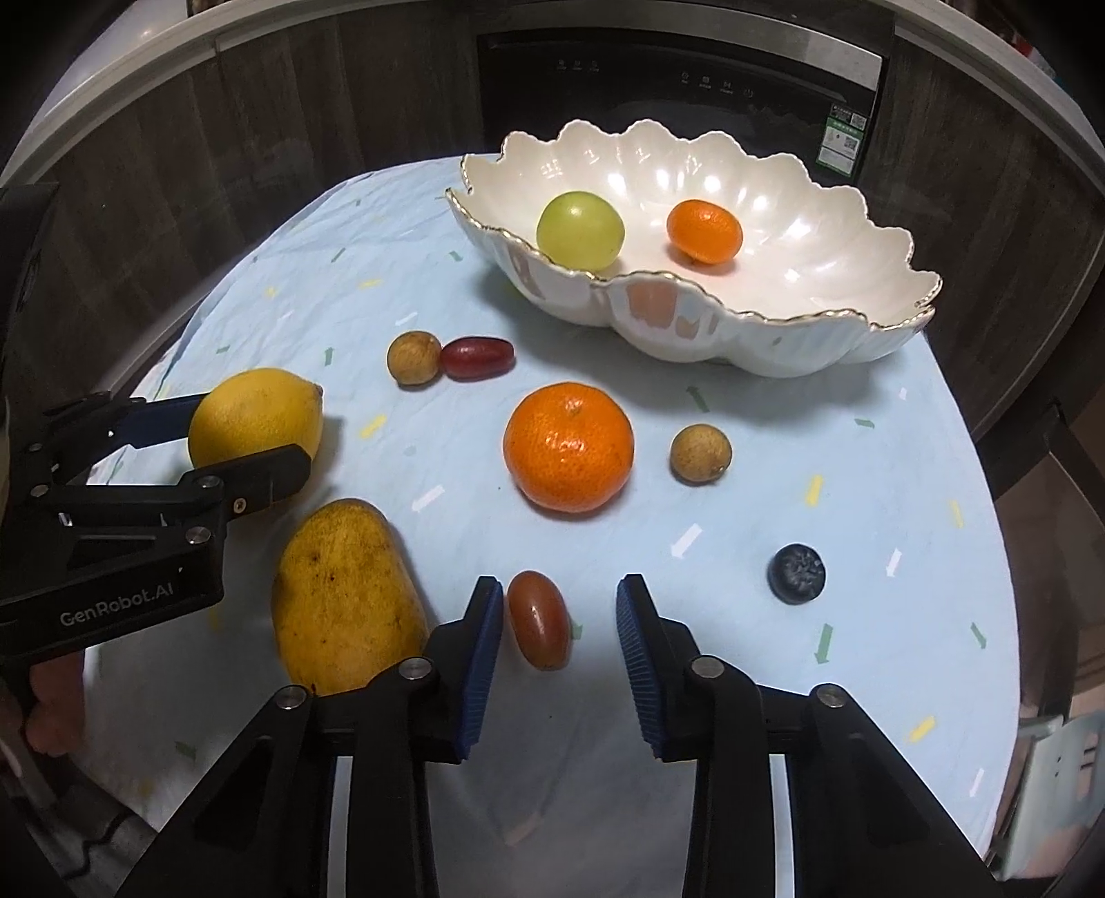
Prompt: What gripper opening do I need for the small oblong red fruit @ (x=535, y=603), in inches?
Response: I'd estimate 0.7in.

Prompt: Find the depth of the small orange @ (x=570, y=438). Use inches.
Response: 5.2in from the camera.

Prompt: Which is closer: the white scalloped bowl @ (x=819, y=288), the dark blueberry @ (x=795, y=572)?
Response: Closer: the dark blueberry

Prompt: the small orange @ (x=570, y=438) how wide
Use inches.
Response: Around 1.7in, I'd say.

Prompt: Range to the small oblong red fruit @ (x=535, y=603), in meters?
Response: It's roughly 0.123m from the lens.

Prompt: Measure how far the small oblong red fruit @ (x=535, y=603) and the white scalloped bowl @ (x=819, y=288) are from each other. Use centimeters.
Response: Best guess: 26.0cm.

